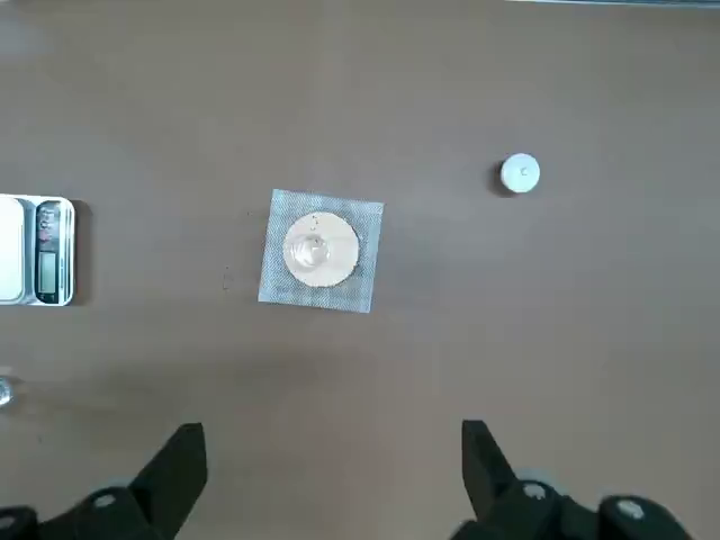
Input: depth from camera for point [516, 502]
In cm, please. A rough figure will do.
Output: approx. 9 cm
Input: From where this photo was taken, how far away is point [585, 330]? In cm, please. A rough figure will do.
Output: approx. 62 cm
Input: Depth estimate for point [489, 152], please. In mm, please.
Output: approx. 604 mm
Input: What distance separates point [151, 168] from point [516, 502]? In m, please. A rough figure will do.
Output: approx. 0.63 m
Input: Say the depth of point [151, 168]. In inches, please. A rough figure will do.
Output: approx. 24 in
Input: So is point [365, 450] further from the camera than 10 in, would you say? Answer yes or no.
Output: yes
